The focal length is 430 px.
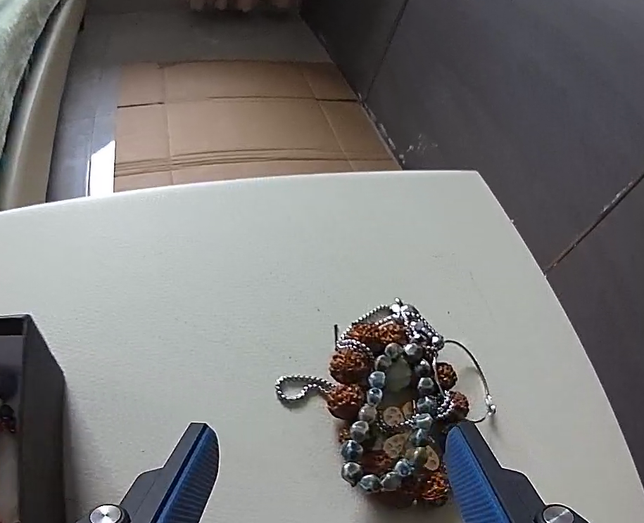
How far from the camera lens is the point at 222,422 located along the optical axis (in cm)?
19.2

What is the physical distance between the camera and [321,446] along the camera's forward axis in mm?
196

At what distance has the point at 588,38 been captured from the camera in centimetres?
53.4

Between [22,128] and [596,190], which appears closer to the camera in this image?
[22,128]

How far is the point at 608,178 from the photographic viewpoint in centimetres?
55.3

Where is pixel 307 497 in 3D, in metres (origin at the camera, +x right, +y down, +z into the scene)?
(-0.007, 0.108, 0.179)

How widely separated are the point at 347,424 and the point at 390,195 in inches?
6.89

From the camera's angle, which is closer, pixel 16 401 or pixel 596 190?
pixel 16 401

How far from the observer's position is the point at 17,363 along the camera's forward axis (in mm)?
159

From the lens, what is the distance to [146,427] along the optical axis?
18.0 cm

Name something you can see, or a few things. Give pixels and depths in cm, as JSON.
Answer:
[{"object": "white table", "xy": [221, 264], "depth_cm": 24.5}, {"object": "dark wardrobe wall", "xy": [643, 39], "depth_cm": 44.4}]

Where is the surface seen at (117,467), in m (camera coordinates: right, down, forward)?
(-0.094, 0.091, 0.164)

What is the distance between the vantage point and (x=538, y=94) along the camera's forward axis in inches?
25.80

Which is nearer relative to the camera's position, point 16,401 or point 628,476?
point 16,401

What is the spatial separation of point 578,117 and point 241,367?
25.97 inches

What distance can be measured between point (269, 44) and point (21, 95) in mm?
963

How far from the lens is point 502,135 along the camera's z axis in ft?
2.470

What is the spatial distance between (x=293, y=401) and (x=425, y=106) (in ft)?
2.978
